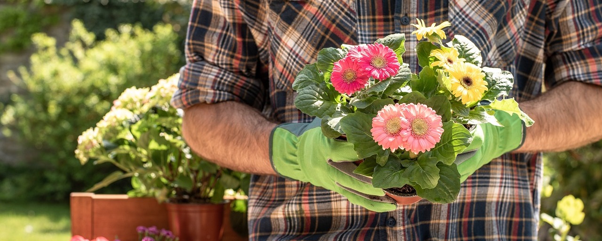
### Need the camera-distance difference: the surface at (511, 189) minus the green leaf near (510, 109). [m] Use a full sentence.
Along the optical axis, the surface at (511, 189) is offset behind the green leaf near (510, 109) by 0.28 m.

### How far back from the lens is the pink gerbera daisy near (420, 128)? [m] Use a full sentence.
The distance between the lens and the pink gerbera daisy near (420, 128) is 1.17 m.

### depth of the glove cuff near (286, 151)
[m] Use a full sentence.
The z-distance from the camera to the glove cuff near (286, 151) is 1.50 m.

